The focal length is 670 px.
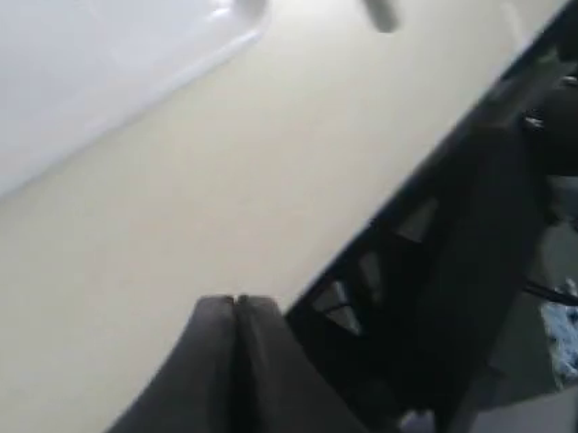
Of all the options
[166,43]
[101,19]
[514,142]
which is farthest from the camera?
[514,142]

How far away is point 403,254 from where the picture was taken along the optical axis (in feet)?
1.688

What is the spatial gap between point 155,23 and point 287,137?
3.82 inches

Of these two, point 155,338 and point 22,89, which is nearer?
point 22,89

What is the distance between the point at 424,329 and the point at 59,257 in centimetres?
31.9

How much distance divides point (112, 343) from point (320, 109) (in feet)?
0.557

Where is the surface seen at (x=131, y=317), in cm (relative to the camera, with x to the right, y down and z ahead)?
(-6.9, 4.4, 29.3)

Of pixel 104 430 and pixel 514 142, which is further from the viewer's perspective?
pixel 514 142

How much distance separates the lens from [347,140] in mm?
390

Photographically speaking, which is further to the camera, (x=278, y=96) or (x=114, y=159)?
(x=278, y=96)

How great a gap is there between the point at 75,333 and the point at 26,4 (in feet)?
0.436

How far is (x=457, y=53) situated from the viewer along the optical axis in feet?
1.543

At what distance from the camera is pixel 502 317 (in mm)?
530

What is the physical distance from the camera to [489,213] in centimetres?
49.2

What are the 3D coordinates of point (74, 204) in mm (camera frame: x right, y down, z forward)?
(-88, -5, 270)

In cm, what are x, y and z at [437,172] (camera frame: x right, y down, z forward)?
(10.4, -3.1, 48.0)

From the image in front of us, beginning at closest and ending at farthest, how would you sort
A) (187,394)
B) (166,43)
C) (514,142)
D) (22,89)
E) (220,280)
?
(187,394)
(22,89)
(166,43)
(220,280)
(514,142)

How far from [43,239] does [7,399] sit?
0.061m

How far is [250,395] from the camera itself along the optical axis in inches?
3.50

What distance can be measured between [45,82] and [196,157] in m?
0.080

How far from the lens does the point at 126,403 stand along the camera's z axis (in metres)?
0.294

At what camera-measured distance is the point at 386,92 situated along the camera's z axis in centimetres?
41.5

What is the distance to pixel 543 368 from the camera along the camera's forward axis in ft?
7.133
